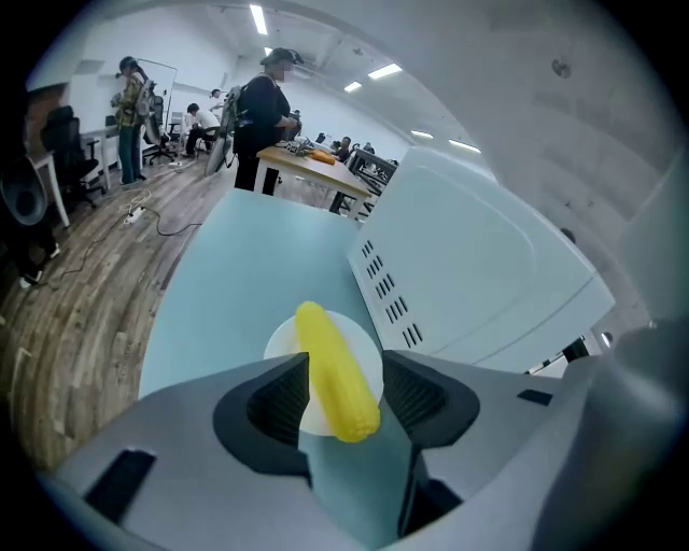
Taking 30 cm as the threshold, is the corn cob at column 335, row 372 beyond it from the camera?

no

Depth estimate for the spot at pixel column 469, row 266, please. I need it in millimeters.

134 mm

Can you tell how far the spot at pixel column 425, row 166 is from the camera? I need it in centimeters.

18.3 cm

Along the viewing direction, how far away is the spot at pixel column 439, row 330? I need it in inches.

6.0 in

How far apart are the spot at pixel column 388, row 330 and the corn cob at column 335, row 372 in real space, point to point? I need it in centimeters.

10.3 cm

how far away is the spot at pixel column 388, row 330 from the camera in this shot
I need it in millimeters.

220 mm

